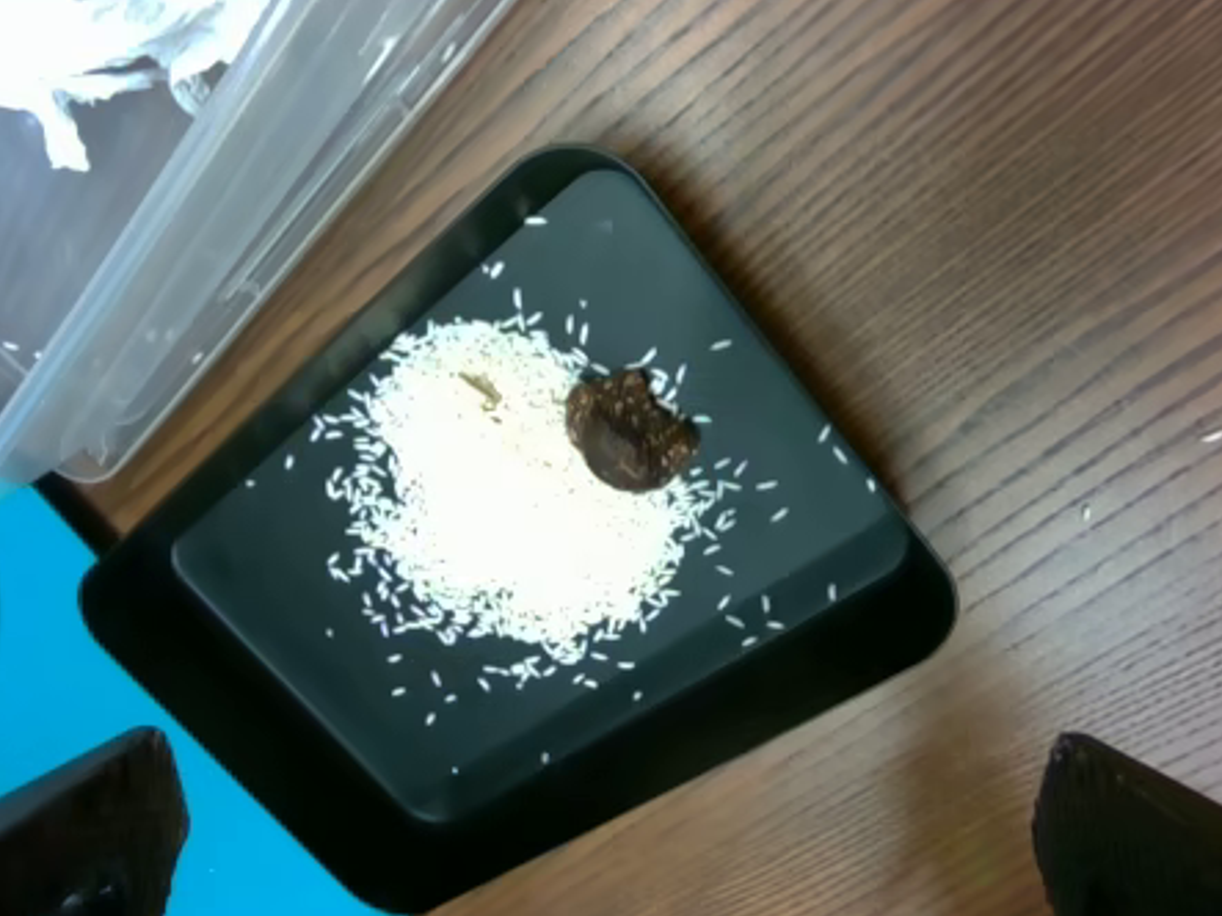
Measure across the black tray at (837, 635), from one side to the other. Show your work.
Physical size ≈ 19.9 cm
Edge pixels: (322, 349), (668, 789)
Size in pixels = √((668 − 322)² + (789 − 349)²) = 560 px
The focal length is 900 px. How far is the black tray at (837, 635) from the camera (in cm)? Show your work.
Distance = focal length × physical size ÷ size in pixels = 900 × 19.9 ÷ 560 = 32.0 cm
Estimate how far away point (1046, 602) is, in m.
0.297
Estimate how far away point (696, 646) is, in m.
0.328
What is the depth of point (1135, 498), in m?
0.278
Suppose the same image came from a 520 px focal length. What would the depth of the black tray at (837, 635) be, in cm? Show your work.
Distance = focal length × physical size ÷ size in pixels = 520 × 19.9 ÷ 560 = 18.5 cm
